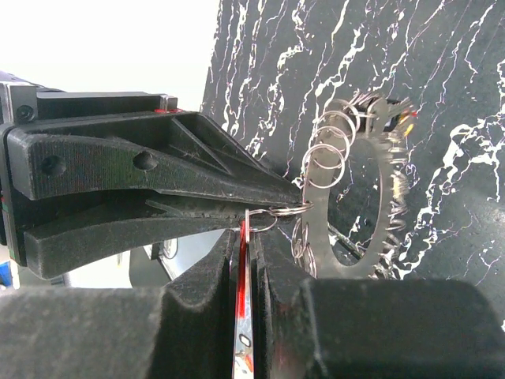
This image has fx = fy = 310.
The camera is 15.8 inches above the table.
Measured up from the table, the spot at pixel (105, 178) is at 14.6 inches.
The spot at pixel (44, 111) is 15.3 inches above the table.
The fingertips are 12.5 inches off the table.
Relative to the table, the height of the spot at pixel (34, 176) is 15.6 inches.
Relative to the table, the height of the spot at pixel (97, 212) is 14.7 inches.
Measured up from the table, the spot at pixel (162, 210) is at 13.6 inches.
